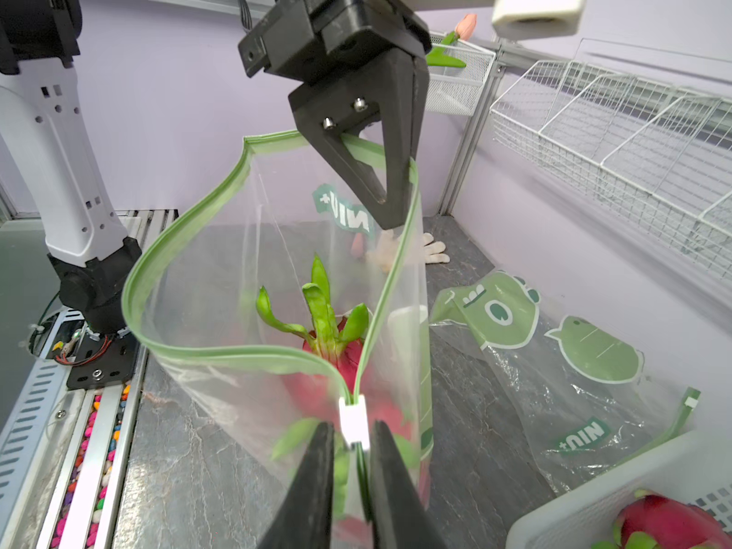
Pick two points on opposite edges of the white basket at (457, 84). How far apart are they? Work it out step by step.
Physical size: about 15.2 cm
Opposite edges: (451, 114), (463, 41)
Apparent size = sqrt((463 - 451)^2 + (114 - 41)^2) = 74 px
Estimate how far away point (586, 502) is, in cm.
28.5
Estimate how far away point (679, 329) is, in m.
0.451
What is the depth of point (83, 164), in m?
0.319
